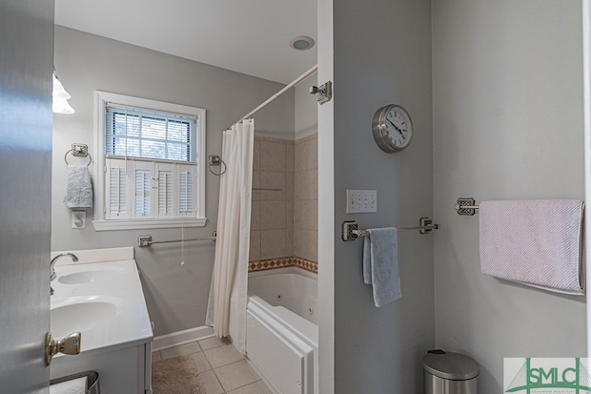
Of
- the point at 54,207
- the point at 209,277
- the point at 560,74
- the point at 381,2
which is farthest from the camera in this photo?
the point at 209,277

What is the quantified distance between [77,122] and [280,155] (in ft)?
5.69

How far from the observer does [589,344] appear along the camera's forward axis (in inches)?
13.6

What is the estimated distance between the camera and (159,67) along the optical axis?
2.45m

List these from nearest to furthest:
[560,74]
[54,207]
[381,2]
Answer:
1. [560,74]
2. [381,2]
3. [54,207]

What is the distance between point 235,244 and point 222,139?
1.03 m

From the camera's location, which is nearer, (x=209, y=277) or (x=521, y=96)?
(x=521, y=96)

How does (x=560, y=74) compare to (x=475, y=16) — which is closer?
(x=560, y=74)

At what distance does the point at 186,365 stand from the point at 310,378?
1.17m

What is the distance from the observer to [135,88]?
2.35 m

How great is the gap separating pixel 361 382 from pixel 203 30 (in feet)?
8.30

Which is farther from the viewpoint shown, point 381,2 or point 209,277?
point 209,277

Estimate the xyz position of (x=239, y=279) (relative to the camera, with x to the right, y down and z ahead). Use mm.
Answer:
(-445, 662, 2270)

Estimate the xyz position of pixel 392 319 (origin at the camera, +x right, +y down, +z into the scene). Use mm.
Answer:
(522, 658, 1530)

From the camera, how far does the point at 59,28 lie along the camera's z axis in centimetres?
208

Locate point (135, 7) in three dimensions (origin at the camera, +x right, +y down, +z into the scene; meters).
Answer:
(-1.08, -1.29, 1.92)

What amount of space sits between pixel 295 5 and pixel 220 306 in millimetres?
2375

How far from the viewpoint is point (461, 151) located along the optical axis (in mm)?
1617

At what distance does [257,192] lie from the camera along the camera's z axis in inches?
113

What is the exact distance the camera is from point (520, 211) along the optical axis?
1.32m

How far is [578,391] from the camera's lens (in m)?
1.24

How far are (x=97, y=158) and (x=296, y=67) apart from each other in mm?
1888

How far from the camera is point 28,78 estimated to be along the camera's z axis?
0.47 m
